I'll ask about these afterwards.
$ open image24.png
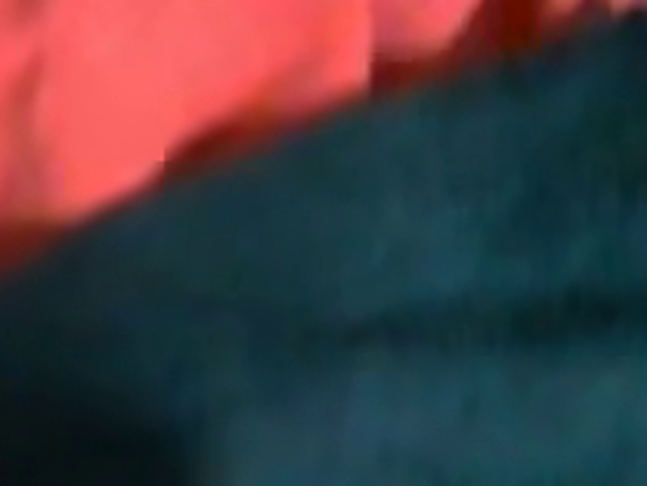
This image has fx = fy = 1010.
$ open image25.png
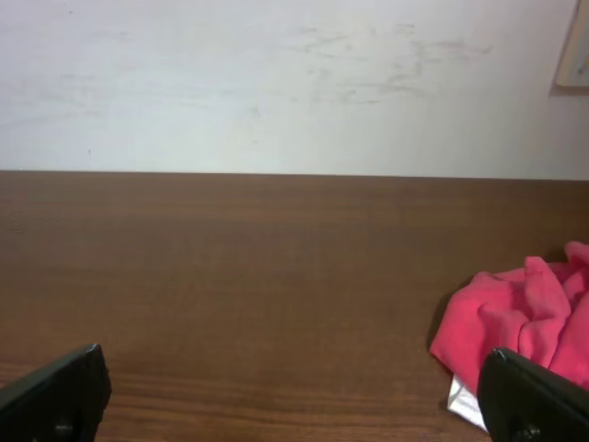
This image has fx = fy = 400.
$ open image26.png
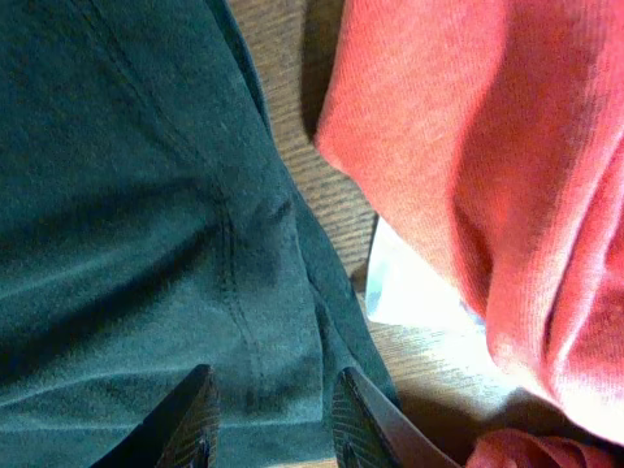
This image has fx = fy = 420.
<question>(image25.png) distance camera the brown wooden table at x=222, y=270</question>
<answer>The brown wooden table at x=222, y=270 sits 411 millimetres from the camera.</answer>
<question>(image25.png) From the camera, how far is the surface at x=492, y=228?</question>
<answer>The range from the camera to the surface at x=492, y=228 is 482 millimetres.</answer>
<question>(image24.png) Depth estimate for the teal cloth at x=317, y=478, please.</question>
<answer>The distance from the camera to the teal cloth at x=317, y=478 is 138 millimetres.</answer>
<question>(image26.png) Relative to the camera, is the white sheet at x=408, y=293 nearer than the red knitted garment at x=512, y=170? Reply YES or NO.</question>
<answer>NO</answer>
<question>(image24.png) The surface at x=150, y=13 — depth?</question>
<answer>Looking through the camera, the surface at x=150, y=13 is about 131 millimetres away.</answer>
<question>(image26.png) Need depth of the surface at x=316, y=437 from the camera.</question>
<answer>The surface at x=316, y=437 lies at roughly 162 millimetres from the camera.</answer>
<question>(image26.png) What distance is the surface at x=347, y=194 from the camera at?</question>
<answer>The distance from the camera to the surface at x=347, y=194 is 122 millimetres.</answer>
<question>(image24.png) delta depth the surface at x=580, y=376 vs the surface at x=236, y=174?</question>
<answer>Depth-wise, the surface at x=580, y=376 exceeds the surface at x=236, y=174 by 22 millimetres.</answer>
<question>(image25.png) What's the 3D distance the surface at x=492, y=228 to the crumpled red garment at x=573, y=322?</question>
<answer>The crumpled red garment at x=573, y=322 lies at a distance from the surface at x=492, y=228 of about 206 millimetres.</answer>
